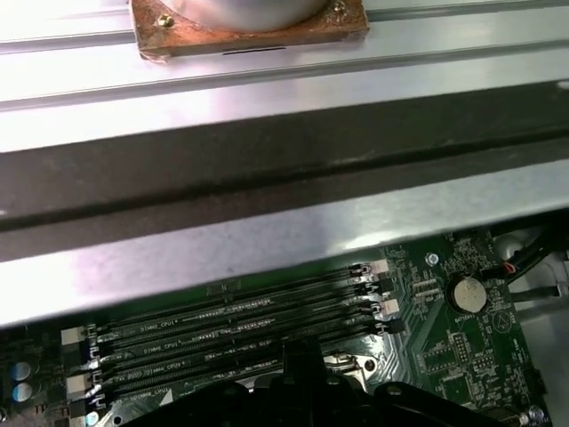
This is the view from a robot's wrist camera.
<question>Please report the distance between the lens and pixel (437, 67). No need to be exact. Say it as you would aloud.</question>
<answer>twenty-six centimetres</answer>
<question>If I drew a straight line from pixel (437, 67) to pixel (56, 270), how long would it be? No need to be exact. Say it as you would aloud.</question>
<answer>twenty-nine centimetres</answer>
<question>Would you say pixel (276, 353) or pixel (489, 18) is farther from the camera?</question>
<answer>pixel (489, 18)</answer>
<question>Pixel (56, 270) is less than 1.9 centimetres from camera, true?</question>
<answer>nope</answer>
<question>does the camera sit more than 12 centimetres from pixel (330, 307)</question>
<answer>yep</answer>
